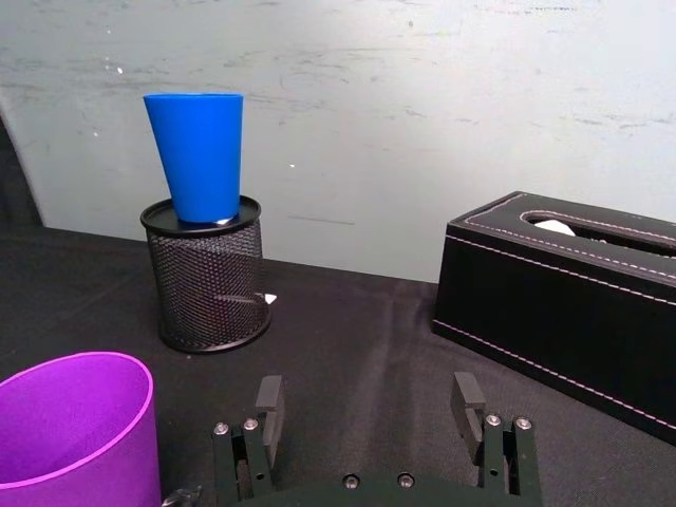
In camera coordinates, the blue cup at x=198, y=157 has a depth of 10 in.
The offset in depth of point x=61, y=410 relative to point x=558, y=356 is -4 in.
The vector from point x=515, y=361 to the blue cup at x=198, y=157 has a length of 10 in.
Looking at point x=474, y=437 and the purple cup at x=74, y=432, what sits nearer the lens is point x=474, y=437.
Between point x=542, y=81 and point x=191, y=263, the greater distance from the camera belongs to point x=542, y=81.
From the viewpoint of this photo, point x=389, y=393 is 11 in away.
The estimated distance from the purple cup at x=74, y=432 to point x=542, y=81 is 24 in.
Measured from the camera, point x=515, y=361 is 12 in away.
